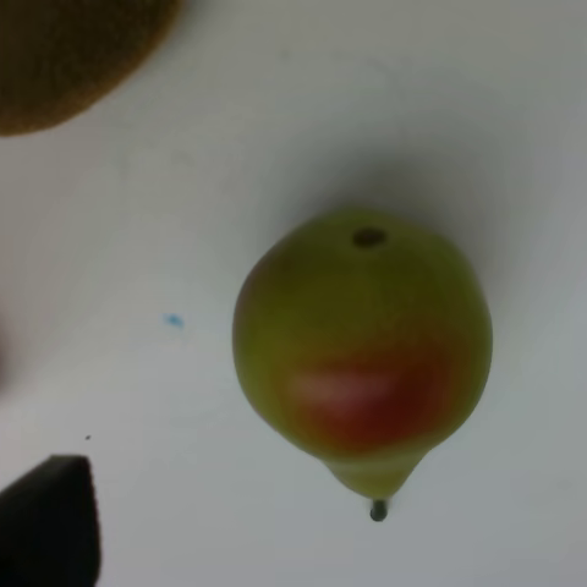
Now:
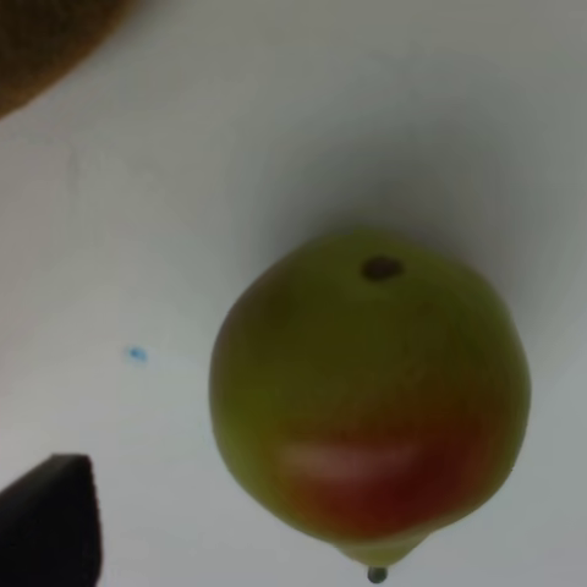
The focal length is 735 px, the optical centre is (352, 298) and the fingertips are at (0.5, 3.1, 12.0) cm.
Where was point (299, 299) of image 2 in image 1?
[301, 260]
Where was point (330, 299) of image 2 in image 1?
[326, 260]
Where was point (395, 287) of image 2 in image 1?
[380, 252]
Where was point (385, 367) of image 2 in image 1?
[369, 313]
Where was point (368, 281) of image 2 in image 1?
[358, 247]
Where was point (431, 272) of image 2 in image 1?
[409, 241]
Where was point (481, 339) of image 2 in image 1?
[448, 293]
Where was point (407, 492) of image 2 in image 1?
[388, 412]
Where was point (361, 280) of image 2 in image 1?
[352, 246]
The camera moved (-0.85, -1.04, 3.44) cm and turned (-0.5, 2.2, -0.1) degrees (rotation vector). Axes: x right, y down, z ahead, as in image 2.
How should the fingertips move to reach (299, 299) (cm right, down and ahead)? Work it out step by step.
In image 1: (301, 260)
Lens distortion: small
Without the rotation = (301, 260) rotated by (0.5, -2.2, 0.1) degrees = (273, 253)
Parallax in y = 253 - 299 = -46 px
Pixels from centre = 253 - 298 = -45 px
Depth = (focal length * move down - pixels from centre * move ahead) / parallax = (735 * (-1.04) - (-45) * 3.44) / (-46) = (-764.4 - (-154.8)) / (-46) = -609.6 / (-46) = 13.3 cm
Right of the camera = (x - centre x) * depth / focal length = (299 - 352) * 13.3 / 735 = -1.0 cm
Down from the camera = (y - centre y) * depth / focal length = (299 - 298) * 13.3 / 735 = 0.0 cm
Offset = (right, down, depth) - fingertips = (-1.0, 0.0, 13.3) - (0.5, 3.1, 12.0) = (-1.5, -3.1, 1.3) cm
Between the fingers? no
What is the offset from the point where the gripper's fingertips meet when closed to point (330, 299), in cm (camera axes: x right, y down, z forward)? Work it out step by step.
In image 1: (326, 260)
Lens distortion: small
Without the rotation = (326, 260) rotated by (0.5, -2.2, 0.1) degrees = (298, 253)
Parallax in y = 253 - 299 = -46 px
Pixels from centre = 253 - 298 = -45 px
Depth = (focal length * move down - pixels from centre * move ahead) / parallax = (735 * (-1.04) - (-45) * 3.44) / (-46) = (-764.4 - (-154.8)) / (-46) = -609.6 / (-46) = 13.3 cm
Right of the camera = (x - centre x) * depth / focal length = (330 - 352) * 13.3 / 735 = -0.4 cm
Down from the camera = (y - centre y) * depth / focal length = (299 - 298) * 13.3 / 735 = 0.0 cm
Offset = (right, down, depth) - fingertips = (-0.4, 0.0, 13.3) - (0.5, 3.1, 12.0) = (-0.9, -3.1, 1.3) cm
Between the fingers? no
